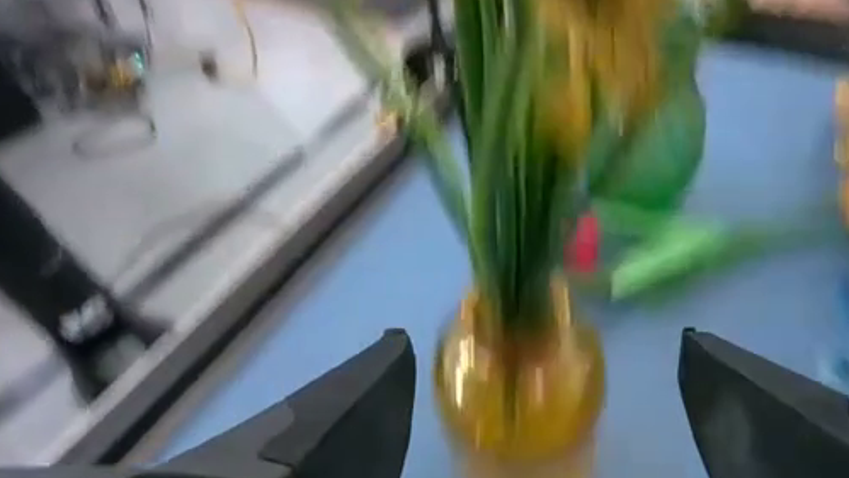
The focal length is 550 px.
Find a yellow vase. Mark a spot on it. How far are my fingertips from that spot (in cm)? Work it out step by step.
Where the fingertips would meet: at (551, 353), depth ≈ 11.0 cm
Yellow vase: at (519, 381), depth ≈ 17.3 cm
Ahead = object depth - fingertip depth = 17.3 - 11.0 = 6.3 cm
Right of the fingertips ≈ -0.4 cm
Down from the fingertips ≈ 2.0 cm
Distance = √(ahead² + right² + down²) = √(6.3² + (-0.4)² + 2.0²) = 6.6 cm
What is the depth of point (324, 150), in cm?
182.4
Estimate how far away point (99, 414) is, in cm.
27.3
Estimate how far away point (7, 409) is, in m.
1.245
